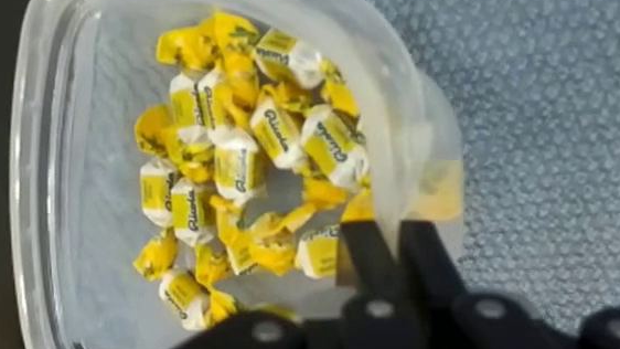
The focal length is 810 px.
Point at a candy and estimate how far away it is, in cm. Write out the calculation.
Pixel: (333, 147)
Endpoints: (307, 112), (360, 185)
Apparent span = √((360 − 307)² + (185 − 112)²) = 90 px
Actual span ≈ 2.2 cm
Depth = focal length × actual span ÷ apparent span = 810 × 2.2 ÷ 90 = 19.8 cm
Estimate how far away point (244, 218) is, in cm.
23.6
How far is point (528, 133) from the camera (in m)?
0.227
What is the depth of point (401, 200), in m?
0.168
